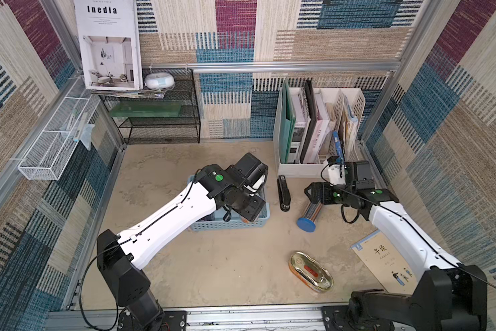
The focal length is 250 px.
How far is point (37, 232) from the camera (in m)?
0.74
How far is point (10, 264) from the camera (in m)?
0.65
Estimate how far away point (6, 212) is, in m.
0.64
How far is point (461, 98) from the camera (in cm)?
73.1
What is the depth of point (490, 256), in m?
0.66
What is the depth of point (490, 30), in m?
0.64
